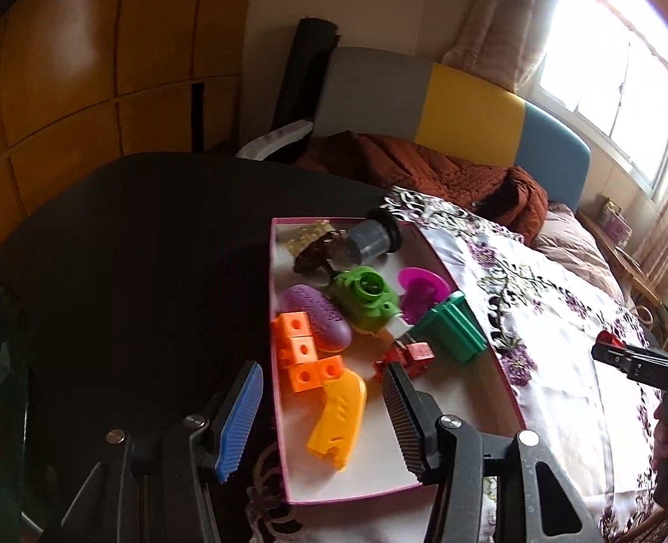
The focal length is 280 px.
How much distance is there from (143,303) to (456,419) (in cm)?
28.1

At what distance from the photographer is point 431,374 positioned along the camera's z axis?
0.224 metres

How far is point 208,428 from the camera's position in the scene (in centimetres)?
6.7

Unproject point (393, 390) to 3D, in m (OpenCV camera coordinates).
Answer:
(0.023, 0.045, 0.098)

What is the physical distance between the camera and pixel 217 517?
0.115 m

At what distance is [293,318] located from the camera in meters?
0.205

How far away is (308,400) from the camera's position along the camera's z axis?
19.2cm

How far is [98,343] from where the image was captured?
187 mm

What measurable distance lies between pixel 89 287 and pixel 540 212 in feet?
3.273

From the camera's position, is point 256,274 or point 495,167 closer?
point 256,274

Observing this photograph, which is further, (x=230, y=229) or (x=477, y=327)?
(x=230, y=229)

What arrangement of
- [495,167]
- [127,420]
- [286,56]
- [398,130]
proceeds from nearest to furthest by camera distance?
[127,420] < [495,167] < [398,130] < [286,56]

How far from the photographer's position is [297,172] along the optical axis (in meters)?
0.513

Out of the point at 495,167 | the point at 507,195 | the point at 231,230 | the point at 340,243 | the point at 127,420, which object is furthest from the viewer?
the point at 495,167

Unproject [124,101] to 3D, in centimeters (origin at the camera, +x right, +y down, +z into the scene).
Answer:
(-62.8, -54.4, 55.8)

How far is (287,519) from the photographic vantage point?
124 mm

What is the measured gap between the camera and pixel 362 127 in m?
0.914

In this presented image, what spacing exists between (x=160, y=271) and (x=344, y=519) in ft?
0.962

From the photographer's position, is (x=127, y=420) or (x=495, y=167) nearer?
(x=127, y=420)

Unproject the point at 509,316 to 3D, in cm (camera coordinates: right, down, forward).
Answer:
(22.4, 5.3, 30.3)

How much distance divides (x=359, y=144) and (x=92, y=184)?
28.19 inches

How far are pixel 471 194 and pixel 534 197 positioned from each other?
21.9cm

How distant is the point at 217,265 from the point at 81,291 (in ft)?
0.573
